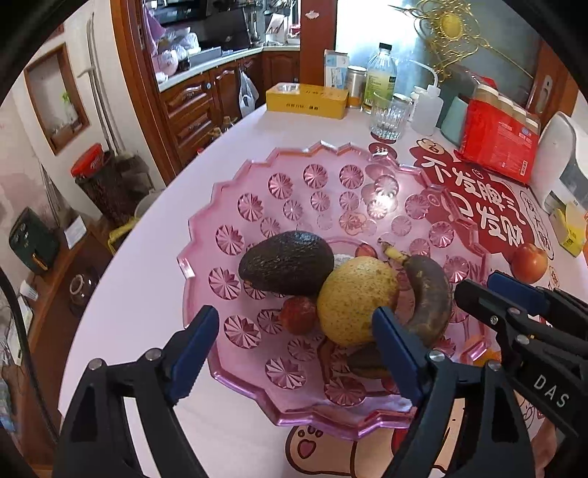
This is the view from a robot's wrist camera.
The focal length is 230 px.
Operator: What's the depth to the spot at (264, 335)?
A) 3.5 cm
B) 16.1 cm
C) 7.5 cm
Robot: B
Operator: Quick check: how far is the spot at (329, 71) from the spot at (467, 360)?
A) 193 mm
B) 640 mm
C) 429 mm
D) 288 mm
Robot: B
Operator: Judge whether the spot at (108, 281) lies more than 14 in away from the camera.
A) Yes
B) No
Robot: B
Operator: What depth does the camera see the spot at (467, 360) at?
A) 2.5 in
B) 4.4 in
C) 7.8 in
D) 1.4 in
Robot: B
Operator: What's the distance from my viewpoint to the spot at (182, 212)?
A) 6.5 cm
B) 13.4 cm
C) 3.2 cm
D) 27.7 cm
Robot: D
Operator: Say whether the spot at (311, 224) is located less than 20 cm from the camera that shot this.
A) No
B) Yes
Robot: A
